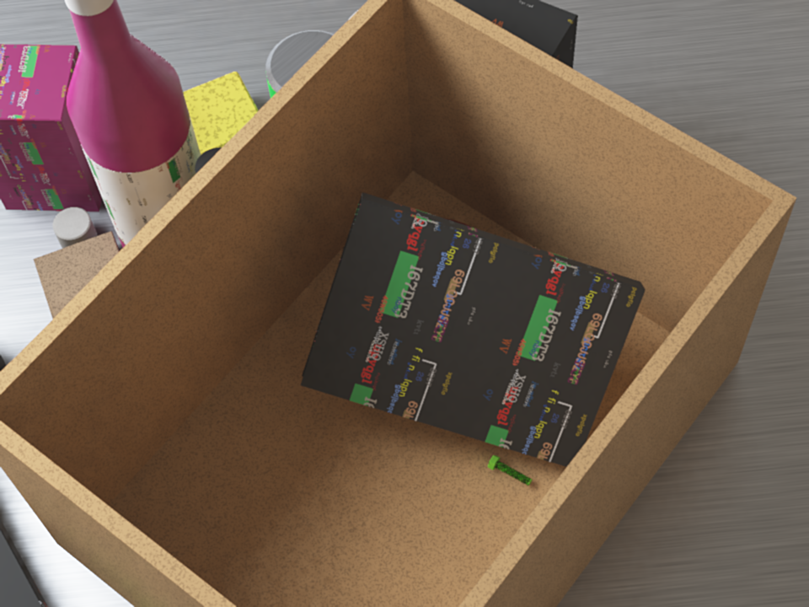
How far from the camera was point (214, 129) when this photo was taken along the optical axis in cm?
114.1

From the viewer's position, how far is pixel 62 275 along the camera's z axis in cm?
110.2

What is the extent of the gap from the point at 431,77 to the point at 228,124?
0.194 meters

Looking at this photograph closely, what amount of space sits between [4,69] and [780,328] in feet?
1.953

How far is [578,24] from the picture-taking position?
1222 millimetres

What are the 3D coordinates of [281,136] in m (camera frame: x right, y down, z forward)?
(-0.079, -0.107, 0.942)

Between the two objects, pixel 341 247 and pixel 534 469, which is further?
pixel 341 247

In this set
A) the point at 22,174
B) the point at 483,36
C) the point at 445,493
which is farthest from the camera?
the point at 22,174

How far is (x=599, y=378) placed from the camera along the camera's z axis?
0.997m

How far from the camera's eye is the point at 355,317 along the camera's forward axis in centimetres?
98.2

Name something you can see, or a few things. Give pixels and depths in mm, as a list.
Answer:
- box (41,132): 1059 mm
- book (470,331): 986 mm

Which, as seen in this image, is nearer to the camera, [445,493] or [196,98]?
[445,493]

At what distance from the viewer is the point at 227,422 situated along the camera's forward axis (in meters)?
1.058

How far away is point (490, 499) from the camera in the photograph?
1.022m

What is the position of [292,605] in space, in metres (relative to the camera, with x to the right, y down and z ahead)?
(-0.075, 0.203, 0.992)

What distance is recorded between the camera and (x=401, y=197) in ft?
3.753

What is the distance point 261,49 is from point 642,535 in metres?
0.511

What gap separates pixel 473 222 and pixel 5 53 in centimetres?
36.8
